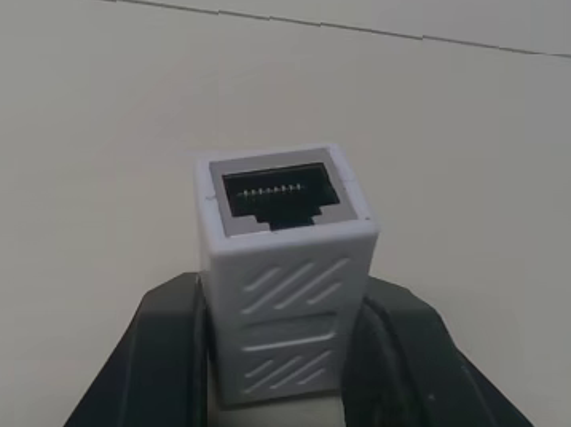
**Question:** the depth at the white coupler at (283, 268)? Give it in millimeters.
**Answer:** approximately 78mm

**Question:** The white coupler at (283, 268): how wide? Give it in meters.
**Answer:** approximately 0.021m

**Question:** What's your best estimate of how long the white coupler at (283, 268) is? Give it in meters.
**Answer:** approximately 0.036m

